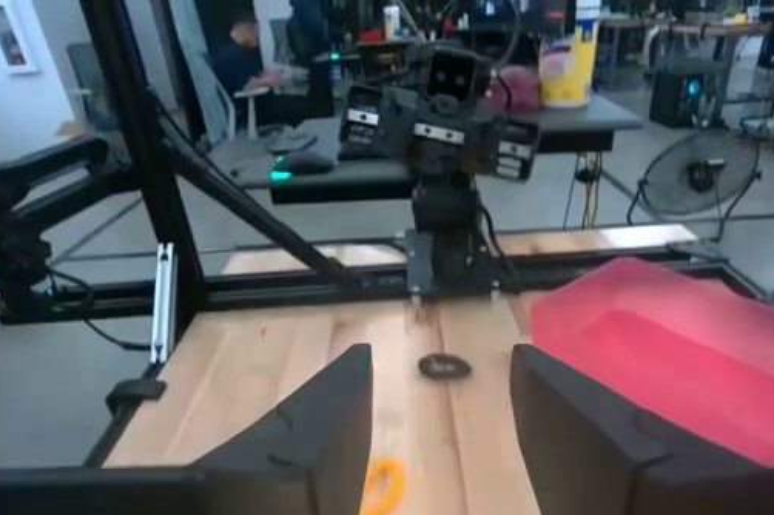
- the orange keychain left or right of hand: left
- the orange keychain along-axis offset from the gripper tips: 25.8 centimetres
